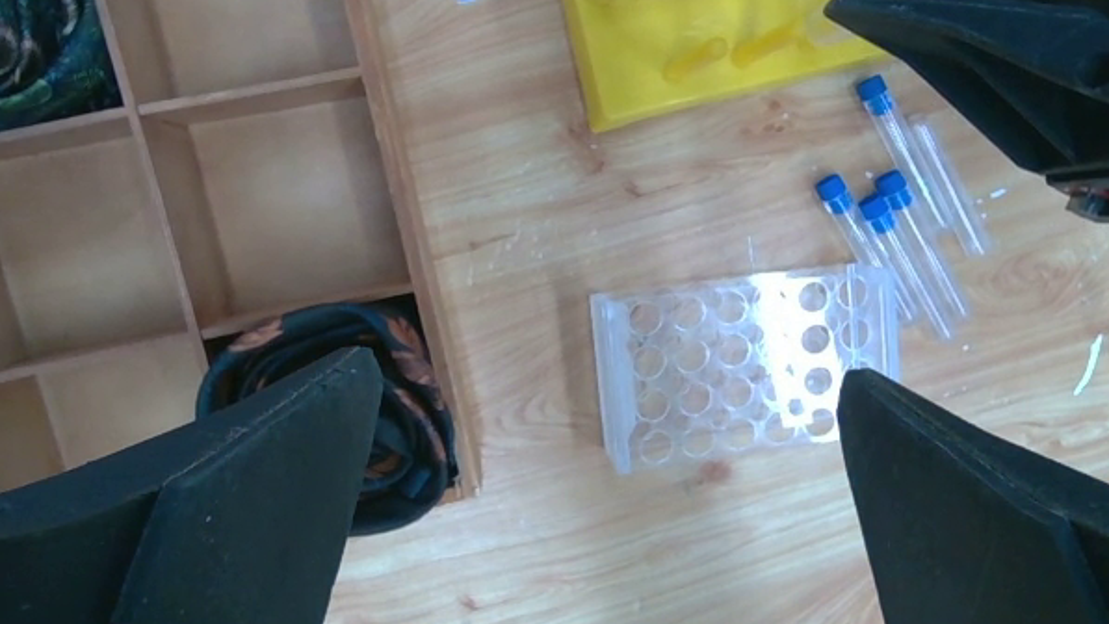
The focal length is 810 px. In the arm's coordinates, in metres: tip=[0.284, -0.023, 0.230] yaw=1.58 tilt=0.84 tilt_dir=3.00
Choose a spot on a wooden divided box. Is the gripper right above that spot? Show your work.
Wooden divided box: at (39, 257)
Spot straight below the gripper: (534, 290)
Offset right in the picture: about -0.205 m
Offset up in the picture: about 0.013 m
Picture right, in the arm's axes = (cos(yaw), sin(yaw)) = (cos(1.58), sin(1.58)) = (-0.009, 1.000)
Picture up, in the arm's axes = (-sin(yaw), cos(yaw)) = (-1.000, -0.009)
Move = offset right * picture right + offset up * picture up = -0.205 * (-0.009, 1.000) + 0.013 * (-1.000, -0.009) = (-0.011, -0.205) m
Target = tip + move = (0.284, -0.023) + (-0.011, -0.205) = (0.273, -0.228) m
Distance to move = sqrt((-0.011)^2 + (-0.205)^2) = 0.205 m
Lined up (within 0.02 m)? 0.205 >= 0.02, so no
